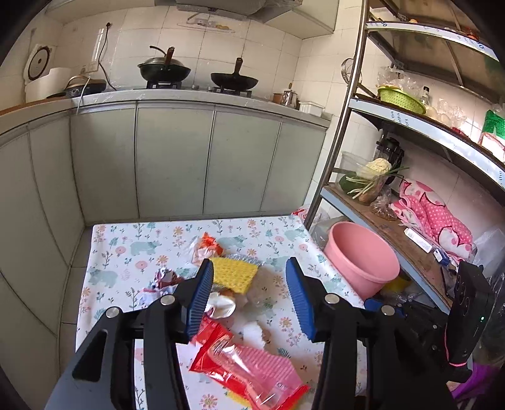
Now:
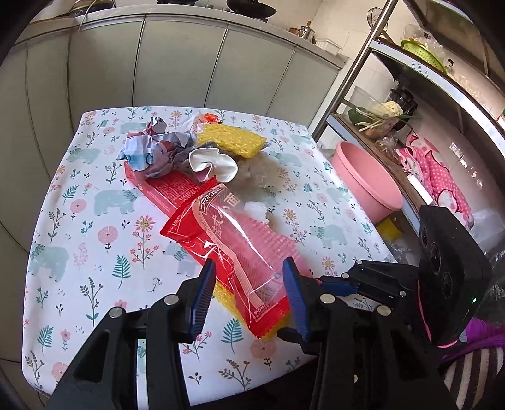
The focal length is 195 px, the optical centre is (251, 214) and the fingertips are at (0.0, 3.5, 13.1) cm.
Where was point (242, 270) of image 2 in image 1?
[253, 390]
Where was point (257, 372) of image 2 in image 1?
out of view
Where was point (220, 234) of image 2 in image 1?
[233, 367]
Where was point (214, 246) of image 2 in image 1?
[230, 375]
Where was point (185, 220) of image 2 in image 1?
[205, 361]
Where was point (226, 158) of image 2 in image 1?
[225, 297]
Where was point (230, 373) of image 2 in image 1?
out of view
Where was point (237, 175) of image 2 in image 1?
[236, 306]
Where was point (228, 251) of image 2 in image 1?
[240, 377]
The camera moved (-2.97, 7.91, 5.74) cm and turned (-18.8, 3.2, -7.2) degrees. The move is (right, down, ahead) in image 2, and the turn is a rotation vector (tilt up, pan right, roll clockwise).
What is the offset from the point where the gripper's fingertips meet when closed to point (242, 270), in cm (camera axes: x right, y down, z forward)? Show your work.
In image 1: (253, 390)
Lens distortion: too large to triangulate
Depth by eye ≈ 14.2 cm
Right of the camera = (x - centre x) · depth / focal length = (242 - 251) · 14.2 / 195 = -0.7 cm
Down from the camera = (y - centre y) · depth / focal length = (270 - 214) · 14.2 / 195 = 4.1 cm
Offset = (right, down, depth) - fingertips = (-0.7, 4.1, 14.2) - (0.0, 3.5, 13.1) = (-0.7, 0.6, 1.1) cm
Is that point where the fingertips would close? maybe
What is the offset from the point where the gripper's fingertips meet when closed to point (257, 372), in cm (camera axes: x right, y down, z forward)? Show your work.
In image 1: out of view, so can't triangulate
Depth by eye ≈ 11.8 cm
Right of the camera ≈ 0.5 cm
Down from the camera ≈ 12.6 cm
Offset = (right, down, depth) - fingertips = (0.5, 12.6, 11.8) - (0.0, 3.5, 13.1) = (0.5, 9.1, -1.3) cm
Is that point where the fingertips would close? no
